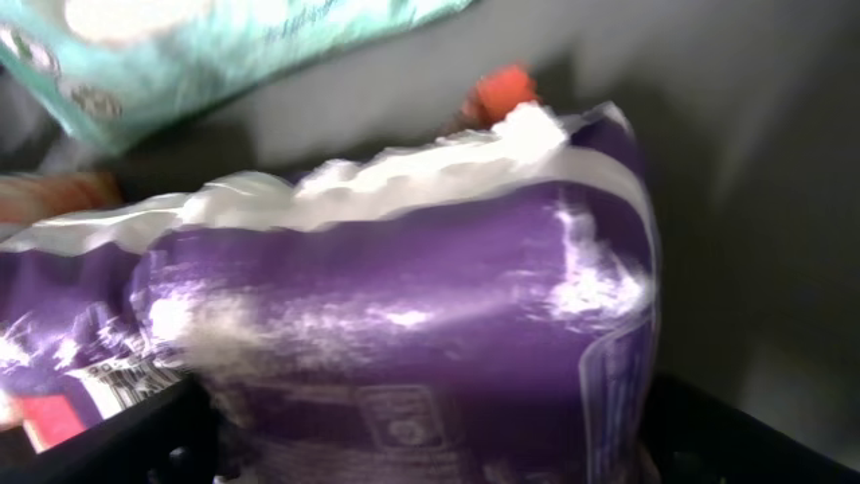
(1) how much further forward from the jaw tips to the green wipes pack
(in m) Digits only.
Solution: 0.041
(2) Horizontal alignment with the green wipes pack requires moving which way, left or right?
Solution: left
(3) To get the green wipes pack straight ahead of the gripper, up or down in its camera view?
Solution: up
